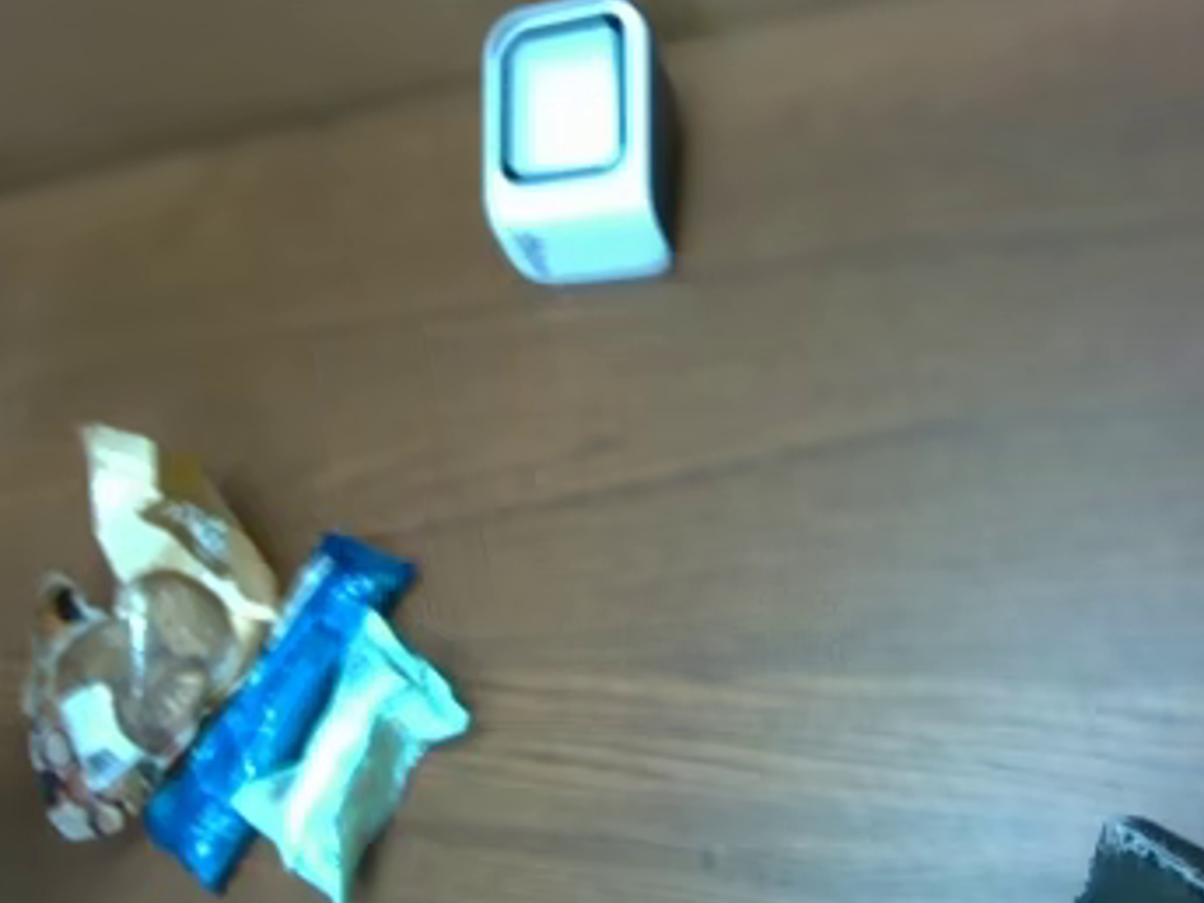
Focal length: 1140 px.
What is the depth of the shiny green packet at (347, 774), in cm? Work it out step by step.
Real span: about 11.4 cm
Endpoints: (285, 860), (429, 662)
Span in the image = sqrt((429 - 285)^2 + (860 - 662)^2) = 245 px
Distance from the camera = focal length * real span / span in the image = 1140 * 11.4 / 245 = 53.0 cm
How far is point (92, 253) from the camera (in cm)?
83.3
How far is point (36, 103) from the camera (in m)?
0.831
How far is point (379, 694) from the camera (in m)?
0.530
